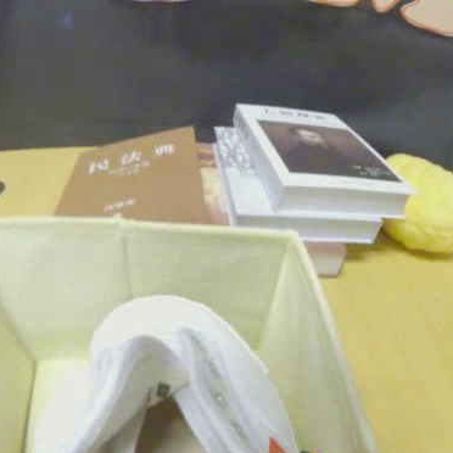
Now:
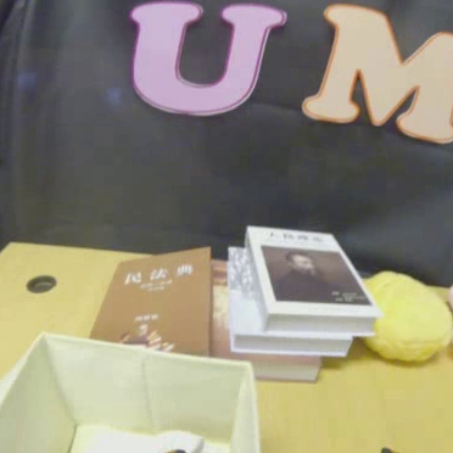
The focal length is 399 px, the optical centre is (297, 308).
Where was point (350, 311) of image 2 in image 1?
[378, 186]
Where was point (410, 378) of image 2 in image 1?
[439, 273]
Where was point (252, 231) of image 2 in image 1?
[243, 109]
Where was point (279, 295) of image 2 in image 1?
[292, 166]
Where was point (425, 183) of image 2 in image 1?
[429, 74]
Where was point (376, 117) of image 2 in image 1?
[380, 4]
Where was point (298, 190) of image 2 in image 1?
[288, 75]
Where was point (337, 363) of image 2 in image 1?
[360, 253]
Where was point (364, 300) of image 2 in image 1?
[391, 176]
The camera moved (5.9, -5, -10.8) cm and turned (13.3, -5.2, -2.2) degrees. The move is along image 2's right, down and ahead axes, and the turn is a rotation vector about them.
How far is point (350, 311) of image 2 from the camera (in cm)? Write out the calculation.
In image 1: (378, 186)
Lens distortion: too large to triangulate
Estimated depth ~ 52.4 cm
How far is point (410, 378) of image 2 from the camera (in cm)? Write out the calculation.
In image 1: (439, 273)
Lens distortion: too large to triangulate
Estimated depth ~ 59.8 cm
